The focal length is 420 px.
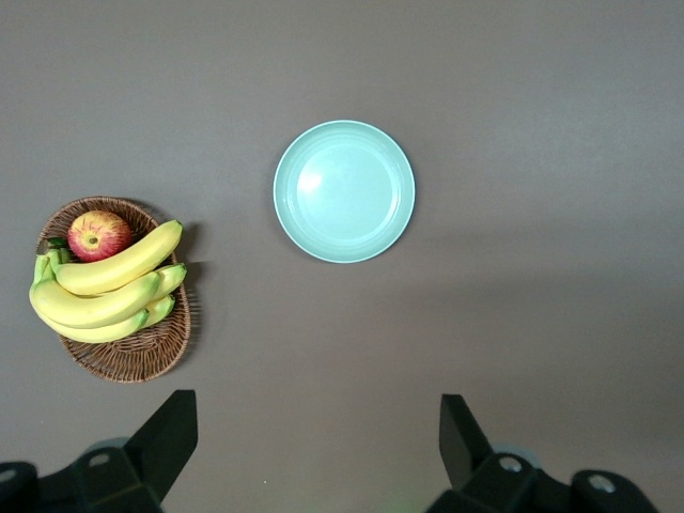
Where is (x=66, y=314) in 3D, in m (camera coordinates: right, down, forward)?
(-0.363, 0.070, 0.534)

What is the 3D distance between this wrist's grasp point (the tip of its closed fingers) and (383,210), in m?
0.464

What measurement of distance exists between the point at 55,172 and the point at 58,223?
8.1 cm

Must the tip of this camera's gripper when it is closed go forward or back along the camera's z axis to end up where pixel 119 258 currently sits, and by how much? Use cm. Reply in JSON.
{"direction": "forward", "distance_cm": 38.1}

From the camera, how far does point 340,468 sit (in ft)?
2.222

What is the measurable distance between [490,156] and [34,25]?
2.184 ft

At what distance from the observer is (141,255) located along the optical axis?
54.7 centimetres

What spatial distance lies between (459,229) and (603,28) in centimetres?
33.7

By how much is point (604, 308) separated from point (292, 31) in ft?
2.022

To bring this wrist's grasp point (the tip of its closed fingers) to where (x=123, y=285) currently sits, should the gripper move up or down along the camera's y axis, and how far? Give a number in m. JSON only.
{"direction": "up", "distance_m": 0.029}

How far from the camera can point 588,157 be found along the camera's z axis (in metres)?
0.596

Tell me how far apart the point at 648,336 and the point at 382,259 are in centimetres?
43.3

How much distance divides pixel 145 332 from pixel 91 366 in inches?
3.62

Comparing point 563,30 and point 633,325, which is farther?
point 633,325

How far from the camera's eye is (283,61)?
0.580 m

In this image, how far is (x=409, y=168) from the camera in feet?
1.897

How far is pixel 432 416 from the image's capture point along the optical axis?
26.04 inches

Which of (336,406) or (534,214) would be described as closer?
(534,214)

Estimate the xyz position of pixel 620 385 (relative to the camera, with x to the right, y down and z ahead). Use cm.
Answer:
(43.6, 19.7, 65.0)

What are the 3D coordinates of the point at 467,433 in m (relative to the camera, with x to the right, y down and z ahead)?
(0.036, 0.051, 0.121)

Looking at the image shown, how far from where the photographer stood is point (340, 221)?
0.608 m

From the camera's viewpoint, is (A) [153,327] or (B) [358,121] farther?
(A) [153,327]

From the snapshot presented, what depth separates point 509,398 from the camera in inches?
25.80

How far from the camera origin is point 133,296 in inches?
21.19

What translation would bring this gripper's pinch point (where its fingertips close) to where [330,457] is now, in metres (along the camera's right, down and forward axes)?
(-0.014, 0.260, 0.510)
